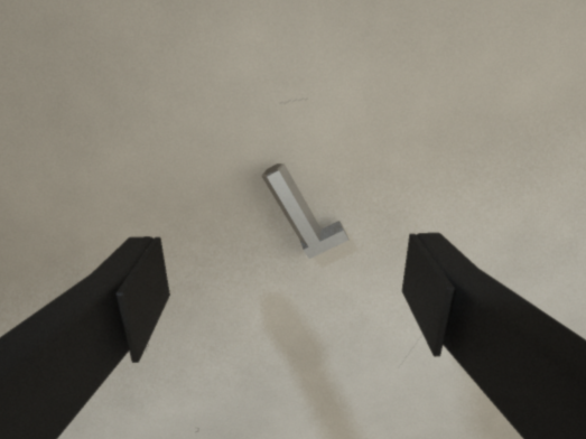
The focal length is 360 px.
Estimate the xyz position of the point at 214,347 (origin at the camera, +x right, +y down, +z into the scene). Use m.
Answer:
(-0.037, 0.060, 0.174)

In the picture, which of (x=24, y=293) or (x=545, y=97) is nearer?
(x=545, y=97)

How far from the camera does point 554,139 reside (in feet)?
0.448

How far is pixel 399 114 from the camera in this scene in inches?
5.15

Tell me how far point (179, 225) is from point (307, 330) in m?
0.076

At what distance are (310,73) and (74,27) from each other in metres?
0.079

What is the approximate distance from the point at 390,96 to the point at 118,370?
17.4 centimetres

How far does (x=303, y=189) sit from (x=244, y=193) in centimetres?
2.3

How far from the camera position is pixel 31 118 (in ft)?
0.415

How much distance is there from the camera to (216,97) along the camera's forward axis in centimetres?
12.6

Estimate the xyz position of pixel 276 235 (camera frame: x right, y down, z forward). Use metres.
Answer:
(-0.007, 0.006, 0.150)

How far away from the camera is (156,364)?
0.580 ft

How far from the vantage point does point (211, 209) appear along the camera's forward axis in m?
0.144

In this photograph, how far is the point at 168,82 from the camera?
123mm

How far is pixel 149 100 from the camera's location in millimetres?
125
